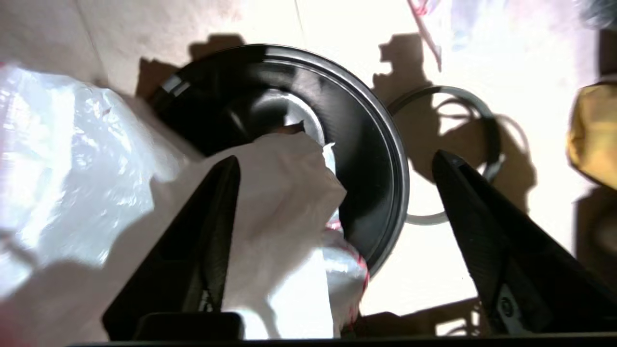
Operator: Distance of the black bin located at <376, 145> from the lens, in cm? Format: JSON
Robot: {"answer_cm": 30.7}
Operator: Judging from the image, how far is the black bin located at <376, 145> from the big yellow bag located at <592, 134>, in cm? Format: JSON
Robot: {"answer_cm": 48.9}
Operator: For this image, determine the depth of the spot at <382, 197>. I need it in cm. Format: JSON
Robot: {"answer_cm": 32.0}
